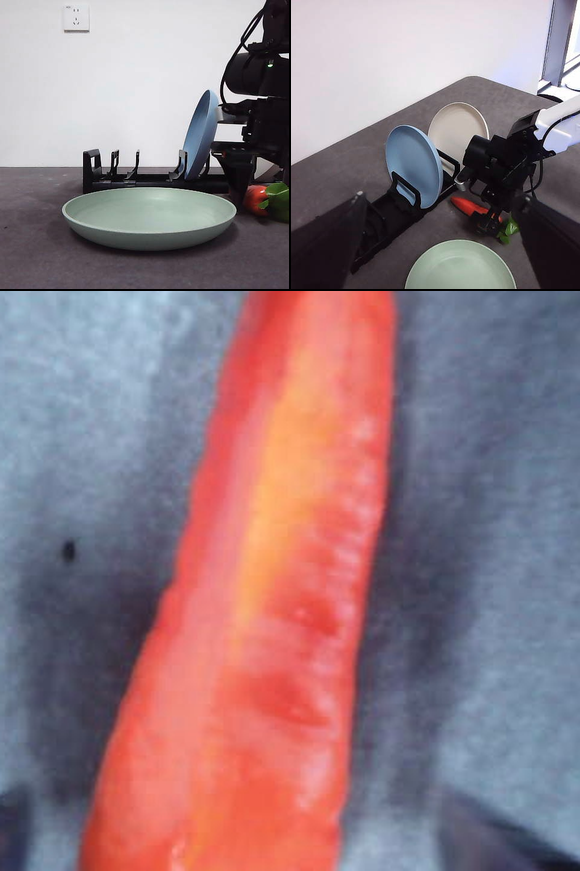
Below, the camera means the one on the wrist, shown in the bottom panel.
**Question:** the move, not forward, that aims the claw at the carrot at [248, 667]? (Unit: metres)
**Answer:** Shift it 0.002 m to the right and 0.033 m up.

